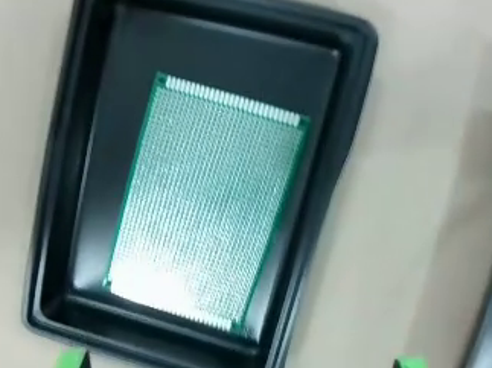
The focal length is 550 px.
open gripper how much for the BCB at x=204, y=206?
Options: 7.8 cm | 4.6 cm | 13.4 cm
7.8 cm
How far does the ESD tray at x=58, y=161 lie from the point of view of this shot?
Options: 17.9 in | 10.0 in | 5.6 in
10.0 in
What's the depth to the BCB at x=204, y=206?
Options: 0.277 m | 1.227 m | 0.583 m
0.277 m
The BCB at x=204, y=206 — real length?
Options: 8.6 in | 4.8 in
4.8 in
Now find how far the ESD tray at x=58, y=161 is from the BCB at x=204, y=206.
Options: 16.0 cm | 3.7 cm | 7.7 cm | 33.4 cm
7.7 cm
